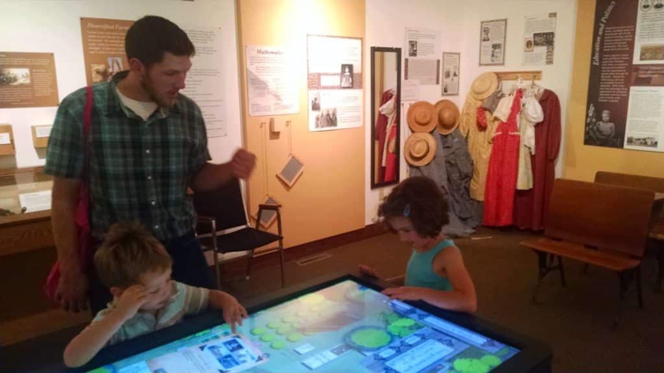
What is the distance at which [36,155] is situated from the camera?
112 inches

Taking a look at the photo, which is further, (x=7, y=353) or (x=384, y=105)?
(x=384, y=105)

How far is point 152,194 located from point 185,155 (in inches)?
7.0

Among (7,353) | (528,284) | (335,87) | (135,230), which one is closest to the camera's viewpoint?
(135,230)

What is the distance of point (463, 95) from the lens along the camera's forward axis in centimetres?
533

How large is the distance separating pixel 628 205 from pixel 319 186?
2.33 meters

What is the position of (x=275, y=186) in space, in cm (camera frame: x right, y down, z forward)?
(-47, 0, 393)

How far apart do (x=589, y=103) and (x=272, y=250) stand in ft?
10.5

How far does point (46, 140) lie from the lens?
2.86 meters

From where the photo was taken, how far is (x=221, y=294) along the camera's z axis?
1458 mm

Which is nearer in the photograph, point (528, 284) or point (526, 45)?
point (528, 284)

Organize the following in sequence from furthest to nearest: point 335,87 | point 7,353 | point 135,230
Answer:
point 335,87
point 7,353
point 135,230

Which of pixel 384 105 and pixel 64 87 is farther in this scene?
pixel 384 105

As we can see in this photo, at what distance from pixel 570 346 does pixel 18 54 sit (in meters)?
3.56

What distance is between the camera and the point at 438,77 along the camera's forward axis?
5.09 m

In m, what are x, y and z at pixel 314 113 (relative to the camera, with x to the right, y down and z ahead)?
(-0.15, -0.63, 4.07)

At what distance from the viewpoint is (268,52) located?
12.1ft

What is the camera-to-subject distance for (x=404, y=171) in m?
4.95

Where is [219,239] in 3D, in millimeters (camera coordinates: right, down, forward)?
(-776, 369, 3275)

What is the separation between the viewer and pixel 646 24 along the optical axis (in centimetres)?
397

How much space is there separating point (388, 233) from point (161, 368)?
3836mm

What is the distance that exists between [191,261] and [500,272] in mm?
2842

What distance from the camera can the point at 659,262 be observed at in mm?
3416
